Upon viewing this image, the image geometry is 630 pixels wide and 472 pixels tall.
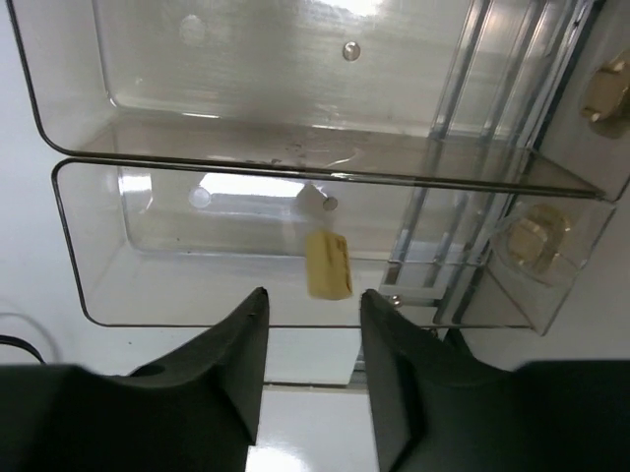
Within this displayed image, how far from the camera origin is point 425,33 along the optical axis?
18.1 centimetres

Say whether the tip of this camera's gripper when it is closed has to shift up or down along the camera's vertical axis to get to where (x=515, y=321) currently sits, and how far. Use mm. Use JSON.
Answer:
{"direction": "down", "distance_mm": 26}

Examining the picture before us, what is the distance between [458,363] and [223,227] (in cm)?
17.0

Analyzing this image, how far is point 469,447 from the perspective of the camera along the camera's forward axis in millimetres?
54

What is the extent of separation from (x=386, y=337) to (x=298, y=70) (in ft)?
0.46

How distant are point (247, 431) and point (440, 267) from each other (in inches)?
7.41

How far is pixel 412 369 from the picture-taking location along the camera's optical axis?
7.5 centimetres

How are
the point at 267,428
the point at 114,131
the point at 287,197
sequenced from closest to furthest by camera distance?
the point at 114,131 → the point at 287,197 → the point at 267,428

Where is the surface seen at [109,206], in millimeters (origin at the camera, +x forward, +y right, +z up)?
(207, -114, 18)

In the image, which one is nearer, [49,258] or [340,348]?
[49,258]

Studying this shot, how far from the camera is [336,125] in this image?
199 millimetres

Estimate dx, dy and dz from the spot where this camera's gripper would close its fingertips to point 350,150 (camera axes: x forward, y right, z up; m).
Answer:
(0.036, 0.016, 0.064)

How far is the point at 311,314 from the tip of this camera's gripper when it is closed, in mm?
117

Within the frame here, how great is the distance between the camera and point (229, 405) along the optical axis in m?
0.08

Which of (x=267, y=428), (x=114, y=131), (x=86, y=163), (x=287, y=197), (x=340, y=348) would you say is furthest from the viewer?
(x=267, y=428)

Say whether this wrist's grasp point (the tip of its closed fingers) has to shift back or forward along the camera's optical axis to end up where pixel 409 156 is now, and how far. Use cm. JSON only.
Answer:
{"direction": "forward", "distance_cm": 3.4}

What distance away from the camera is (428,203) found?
230 mm

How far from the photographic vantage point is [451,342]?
0.31 m

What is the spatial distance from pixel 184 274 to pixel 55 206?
77 millimetres

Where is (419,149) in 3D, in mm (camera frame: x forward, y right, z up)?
(197, 50, 46)

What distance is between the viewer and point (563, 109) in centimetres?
19.9

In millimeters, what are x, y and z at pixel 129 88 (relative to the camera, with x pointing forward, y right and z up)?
(179, -90, 71)

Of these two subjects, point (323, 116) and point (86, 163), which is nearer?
point (86, 163)

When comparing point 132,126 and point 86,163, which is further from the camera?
point 132,126

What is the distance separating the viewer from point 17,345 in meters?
0.24

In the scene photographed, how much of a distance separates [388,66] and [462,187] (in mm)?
72

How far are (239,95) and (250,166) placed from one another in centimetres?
6.0
